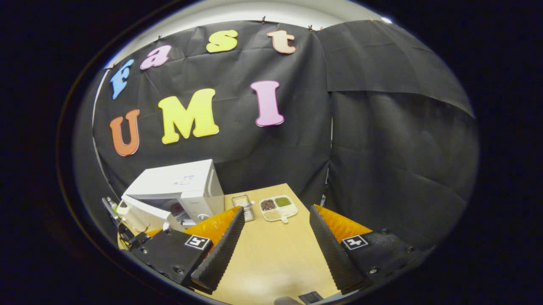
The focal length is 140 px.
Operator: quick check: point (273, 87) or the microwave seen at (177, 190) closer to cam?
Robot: microwave seen at (177, 190)
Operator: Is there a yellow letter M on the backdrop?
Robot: Yes, there is.
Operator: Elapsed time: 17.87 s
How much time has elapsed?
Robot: 17.87 s
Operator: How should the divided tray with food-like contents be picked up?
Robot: Grip it firmly by its edge and keep it level so nothing spills out.
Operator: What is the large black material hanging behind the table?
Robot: It is a black cloth or curtain used as a backdrop.
